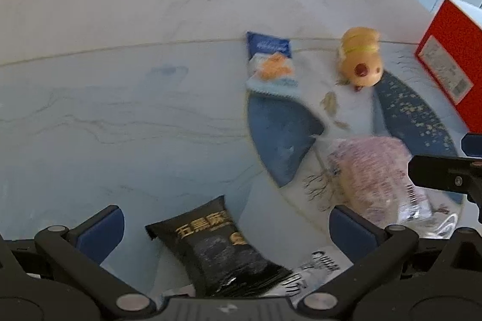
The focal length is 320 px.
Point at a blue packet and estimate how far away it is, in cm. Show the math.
Position in the image: (272, 67)
Edge pixels: (248, 65), (293, 65)
Apparent size = 293 − 248 = 45 px
True size ≈ 4.5 cm
Distance from the camera = focal length × true size ÷ apparent size = 320 × 4.5 ÷ 45 = 32.0 cm
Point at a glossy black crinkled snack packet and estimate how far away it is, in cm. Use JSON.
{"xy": [222, 266], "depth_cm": 15.3}
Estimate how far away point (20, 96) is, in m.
0.240
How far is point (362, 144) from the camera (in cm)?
21.7
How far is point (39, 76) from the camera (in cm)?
25.9
